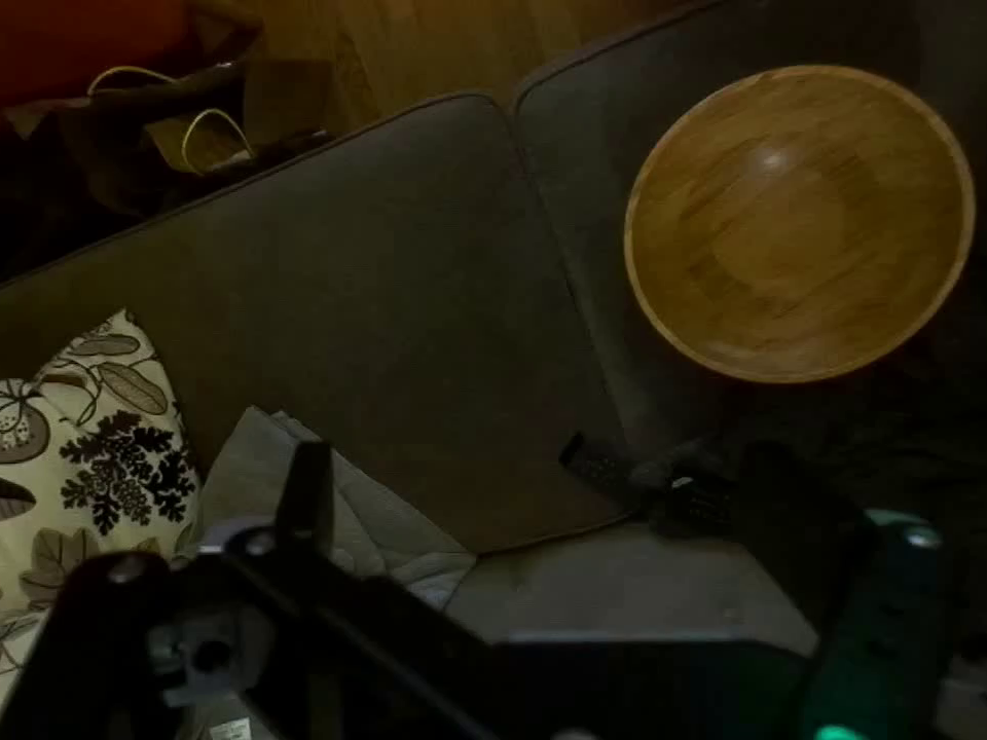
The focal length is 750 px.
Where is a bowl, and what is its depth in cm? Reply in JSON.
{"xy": [798, 234], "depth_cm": 76.4}
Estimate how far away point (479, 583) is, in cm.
100.5
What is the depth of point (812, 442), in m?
0.79
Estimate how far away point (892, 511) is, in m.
0.77
